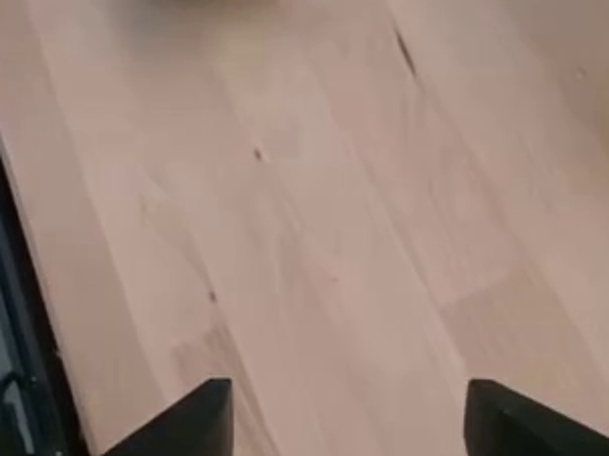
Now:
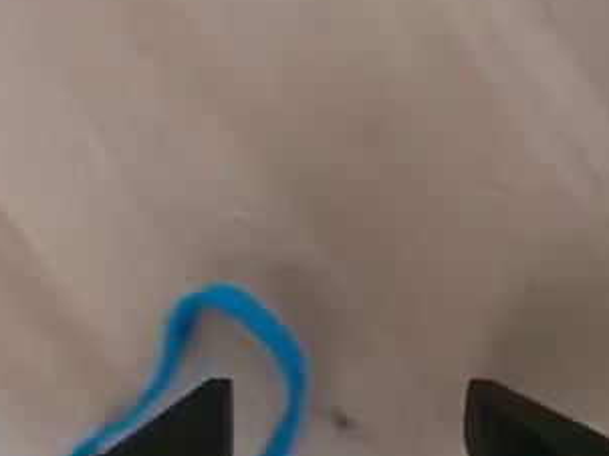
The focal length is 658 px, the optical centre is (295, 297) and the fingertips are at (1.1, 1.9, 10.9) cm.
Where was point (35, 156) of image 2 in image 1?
[290, 417]
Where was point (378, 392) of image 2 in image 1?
out of view
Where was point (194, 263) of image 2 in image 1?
out of view
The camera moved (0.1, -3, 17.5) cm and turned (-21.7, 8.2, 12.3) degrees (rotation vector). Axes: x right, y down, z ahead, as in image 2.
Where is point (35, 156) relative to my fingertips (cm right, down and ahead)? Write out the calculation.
Same point in image 1: (290, 417)
Lens distortion: small
Corrected for the turn = (290, 417) rotated by (21.7, -8.2, -12.3) degrees = (193, 175)
Shift in x = 193 - 35 = 158 px
Pixels from centre = 193 - 295 = -102 px
Depth = (focal length · move right - pixels from centre · move ahead) / shift = (658 · 0.1 - (-102) · 17.5) / 158 = (65.8 - (-1785)) / 158 = 1850.8 / 158 = 11.7 cm
Right of the camera = (x - centre x) · depth / focal length = (35 - 295) · 11.7 / 658 = -4.6 cm
Down from the camera = (y - centre y) · depth / focal length = (156 - 297) · 11.7 / 658 = -2.5 cm
Offset = (right, down, depth) - fingertips = (-4.6, -2.5, 11.7) - (1.1, 1.9, 10.9) = (-5.7, -4.4, 0.8) cm
Would closing now pinch that exact spot? no
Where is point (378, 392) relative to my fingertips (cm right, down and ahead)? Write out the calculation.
Same point in image 1: out of view, so can't triangulate
Depth ≈ 11.8 cm
Right of the camera = (x - centre x) · depth / focal length = (378 - 295) · 11.8 / 658 = 1.5 cm
Down from the camera = (y - centre y) · depth / focal length = (392 - 297) · 11.8 / 658 = 1.7 cm
Offset = (right, down, depth) - fingertips = (1.5, 1.7, 11.8) - (1.1, 1.9, 10.9) = (0.4, -0.2, 0.9) cm
Would closing now pinch that exact spot? maybe
